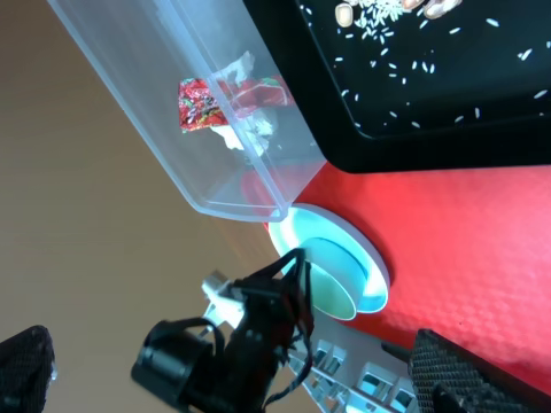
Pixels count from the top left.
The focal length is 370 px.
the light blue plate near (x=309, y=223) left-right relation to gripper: right
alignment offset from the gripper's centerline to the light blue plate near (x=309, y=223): right by 9.5 centimetres and down by 14.0 centimetres
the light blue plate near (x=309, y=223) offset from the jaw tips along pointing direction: 33.9 centimetres
